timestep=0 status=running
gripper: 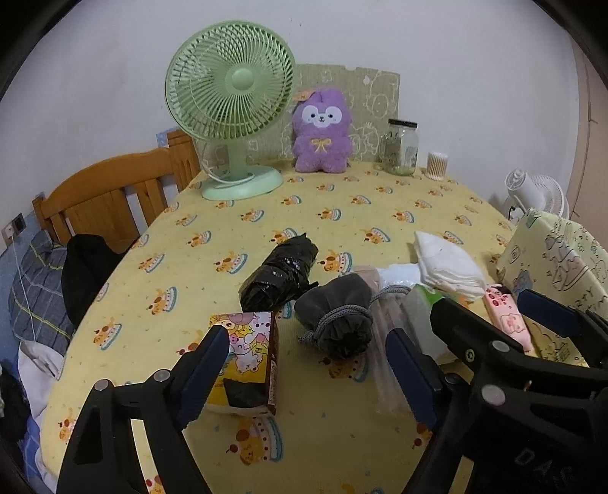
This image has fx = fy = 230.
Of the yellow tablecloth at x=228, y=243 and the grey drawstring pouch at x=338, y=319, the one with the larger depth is the yellow tablecloth.
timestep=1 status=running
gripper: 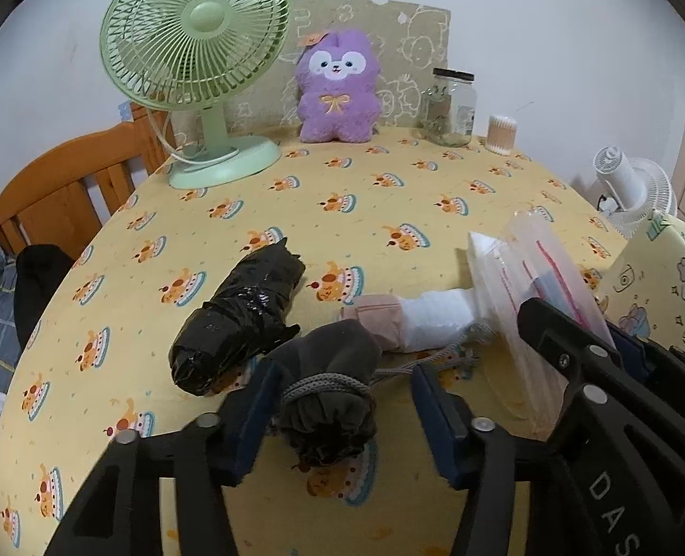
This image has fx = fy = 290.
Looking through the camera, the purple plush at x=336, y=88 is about 38 cm away.
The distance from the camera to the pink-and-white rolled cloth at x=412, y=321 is 15 cm.
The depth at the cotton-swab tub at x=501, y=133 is 42 cm.
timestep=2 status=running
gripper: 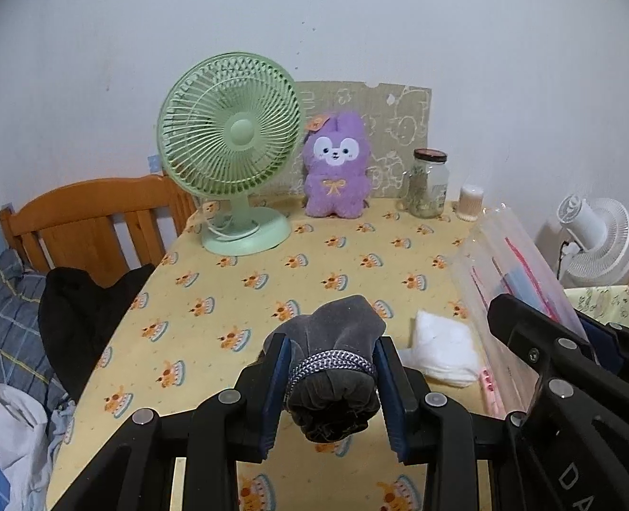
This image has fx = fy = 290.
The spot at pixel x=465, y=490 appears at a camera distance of 4 cm.
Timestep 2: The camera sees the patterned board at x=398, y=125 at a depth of 60 cm.
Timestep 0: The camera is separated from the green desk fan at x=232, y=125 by 30 cm.
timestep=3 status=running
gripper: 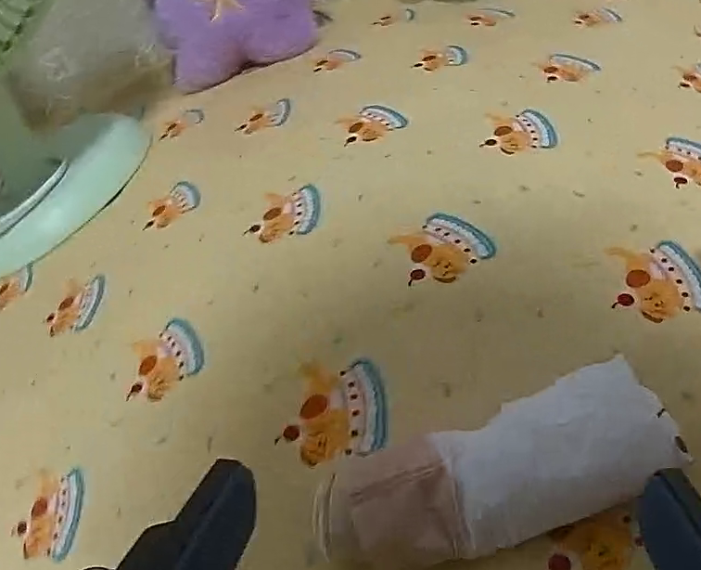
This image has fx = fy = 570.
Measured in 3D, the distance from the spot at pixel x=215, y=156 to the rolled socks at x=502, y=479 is 26 cm.
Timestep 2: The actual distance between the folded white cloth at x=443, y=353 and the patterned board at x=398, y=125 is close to 53 cm.
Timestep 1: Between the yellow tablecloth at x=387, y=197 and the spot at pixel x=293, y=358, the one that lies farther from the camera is the yellow tablecloth at x=387, y=197.
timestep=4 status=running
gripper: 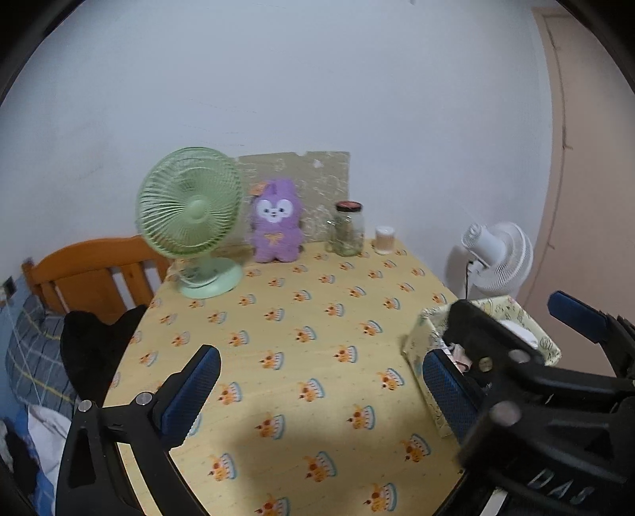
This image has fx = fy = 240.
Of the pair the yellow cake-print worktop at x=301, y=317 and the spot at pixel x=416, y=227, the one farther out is the spot at pixel x=416, y=227.
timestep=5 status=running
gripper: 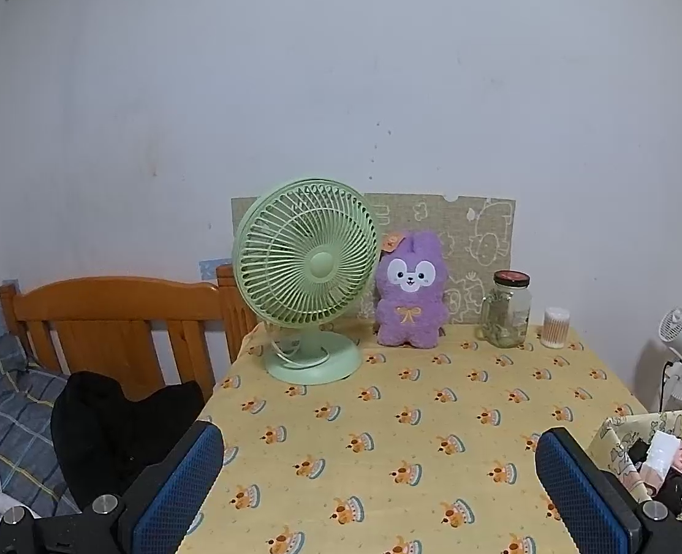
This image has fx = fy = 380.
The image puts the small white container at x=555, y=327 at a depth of 66 cm.
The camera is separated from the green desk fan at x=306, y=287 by 51 cm.
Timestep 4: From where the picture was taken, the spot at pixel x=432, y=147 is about 65 cm away.
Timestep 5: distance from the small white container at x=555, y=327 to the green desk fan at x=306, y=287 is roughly 50 cm
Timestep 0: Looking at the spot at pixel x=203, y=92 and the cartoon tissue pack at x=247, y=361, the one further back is the spot at pixel x=203, y=92.
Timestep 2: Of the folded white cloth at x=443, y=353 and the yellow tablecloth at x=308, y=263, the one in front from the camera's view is the folded white cloth.
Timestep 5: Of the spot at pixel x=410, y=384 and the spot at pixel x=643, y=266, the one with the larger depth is the spot at pixel x=643, y=266.
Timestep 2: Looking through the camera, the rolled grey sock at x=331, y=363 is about 10 cm away.
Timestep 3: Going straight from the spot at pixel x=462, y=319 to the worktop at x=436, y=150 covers 11 cm.
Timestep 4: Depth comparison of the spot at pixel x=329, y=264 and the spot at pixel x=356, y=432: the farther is the spot at pixel x=329, y=264.
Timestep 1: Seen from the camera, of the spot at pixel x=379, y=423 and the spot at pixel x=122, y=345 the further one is the spot at pixel x=122, y=345.
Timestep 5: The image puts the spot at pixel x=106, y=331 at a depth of 87 cm.
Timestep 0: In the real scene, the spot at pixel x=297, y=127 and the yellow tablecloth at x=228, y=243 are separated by 36 cm, point to point.
